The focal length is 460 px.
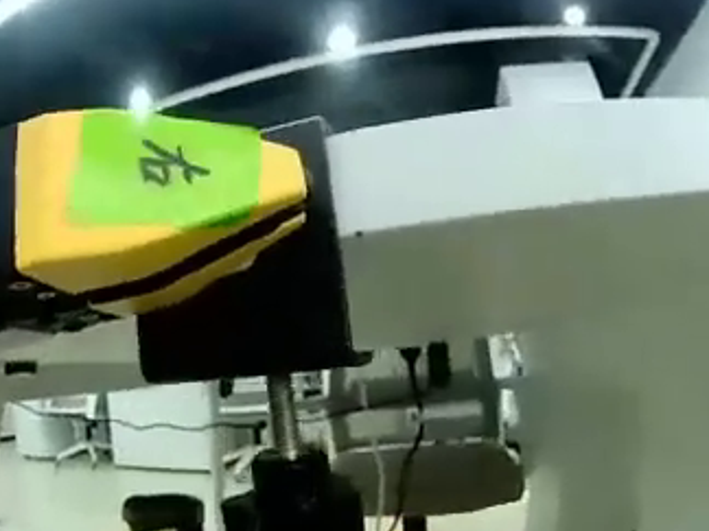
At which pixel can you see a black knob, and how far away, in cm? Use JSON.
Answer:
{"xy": [300, 508], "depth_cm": 9.6}

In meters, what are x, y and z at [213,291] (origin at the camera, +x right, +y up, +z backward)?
(-0.028, -0.005, -0.090)

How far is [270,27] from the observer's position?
279.1 centimetres

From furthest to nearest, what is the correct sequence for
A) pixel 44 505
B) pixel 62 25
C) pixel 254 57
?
pixel 254 57
pixel 62 25
pixel 44 505

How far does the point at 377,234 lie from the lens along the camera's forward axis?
9.4 cm

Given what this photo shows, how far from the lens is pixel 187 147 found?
0.210 ft

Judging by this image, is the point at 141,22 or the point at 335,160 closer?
the point at 335,160

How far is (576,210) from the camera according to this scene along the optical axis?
0.091m

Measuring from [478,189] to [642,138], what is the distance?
4.4 cm

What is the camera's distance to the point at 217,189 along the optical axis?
0.065m

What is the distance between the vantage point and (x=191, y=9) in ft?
8.189

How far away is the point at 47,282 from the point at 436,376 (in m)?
0.632

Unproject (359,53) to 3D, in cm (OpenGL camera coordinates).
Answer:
(8.0, 152.8, -308.6)

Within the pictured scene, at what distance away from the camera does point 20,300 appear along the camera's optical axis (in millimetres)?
61

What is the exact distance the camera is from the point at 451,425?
4.106 ft

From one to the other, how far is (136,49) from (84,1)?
57.1 cm

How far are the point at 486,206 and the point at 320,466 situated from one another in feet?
0.235

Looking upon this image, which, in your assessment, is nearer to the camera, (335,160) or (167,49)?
(335,160)
